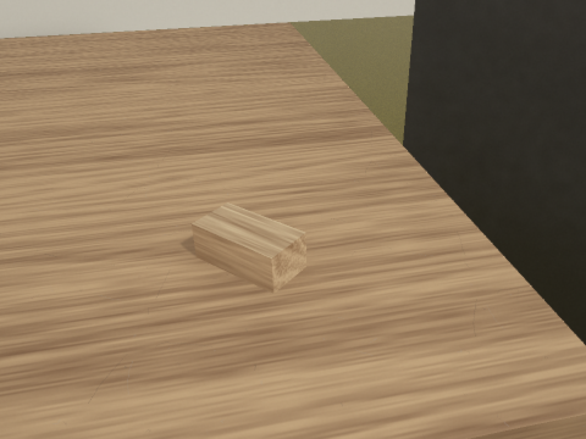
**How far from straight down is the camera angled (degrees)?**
59 deg

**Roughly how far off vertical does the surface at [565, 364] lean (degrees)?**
90 deg

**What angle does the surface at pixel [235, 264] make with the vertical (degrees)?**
0 deg

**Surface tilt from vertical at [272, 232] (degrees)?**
90 deg

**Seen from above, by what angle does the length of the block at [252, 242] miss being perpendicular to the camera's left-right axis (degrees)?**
52 deg

